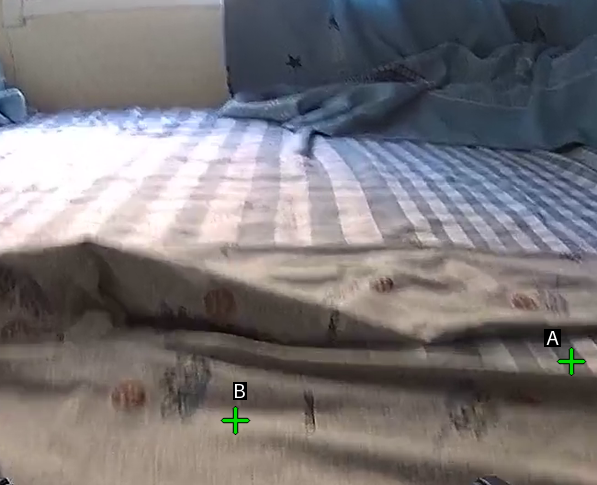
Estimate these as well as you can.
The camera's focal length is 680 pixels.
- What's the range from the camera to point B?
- 291 mm
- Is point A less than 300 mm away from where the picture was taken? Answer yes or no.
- no
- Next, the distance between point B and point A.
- 195 mm
